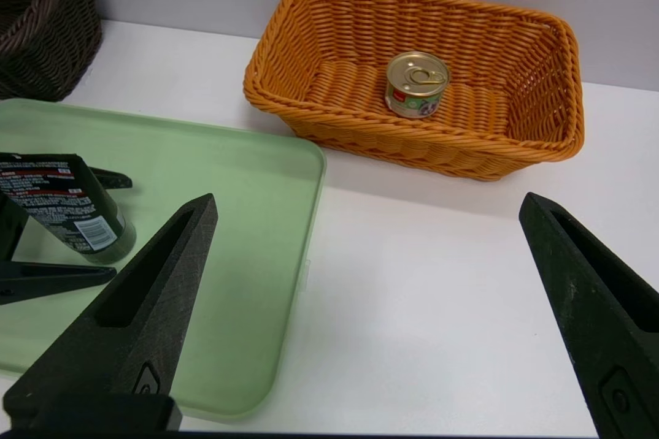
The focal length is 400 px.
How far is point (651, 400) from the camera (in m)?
0.066
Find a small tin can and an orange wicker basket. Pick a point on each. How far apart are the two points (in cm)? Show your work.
Small tin can: at (418, 72), depth: about 42.0 cm
Orange wicker basket: at (505, 126), depth: about 42.8 cm
Offset in the image plane: about 11.1 cm
Depth offset = 42.8 - 42.0 = 0.8 cm
Straight-line distance = sqrt(offset in the image plane^2 + depth offset^2) = sqrt(11.1^2 + 0.8^2) = 11.1 cm
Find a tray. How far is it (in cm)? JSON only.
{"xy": [186, 160], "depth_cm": 41.3}
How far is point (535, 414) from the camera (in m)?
0.301
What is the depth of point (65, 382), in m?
0.061
